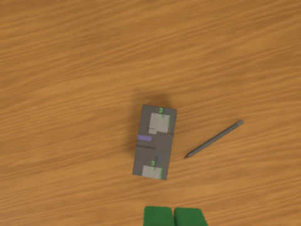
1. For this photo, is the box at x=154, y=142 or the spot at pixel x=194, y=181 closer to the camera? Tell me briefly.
It looks like the box at x=154, y=142 is nearer.
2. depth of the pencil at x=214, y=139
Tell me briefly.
The pencil at x=214, y=139 sits about 35.1 centimetres away.
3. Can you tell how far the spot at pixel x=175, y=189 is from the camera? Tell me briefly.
36.4 centimetres or so.
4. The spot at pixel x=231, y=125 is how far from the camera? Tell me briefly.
It's 35.7 centimetres away.
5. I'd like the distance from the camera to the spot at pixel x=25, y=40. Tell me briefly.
36.6 centimetres.
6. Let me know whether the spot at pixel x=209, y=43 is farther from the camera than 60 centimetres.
No
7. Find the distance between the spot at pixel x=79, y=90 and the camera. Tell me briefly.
Somewhere near 36.5 centimetres.
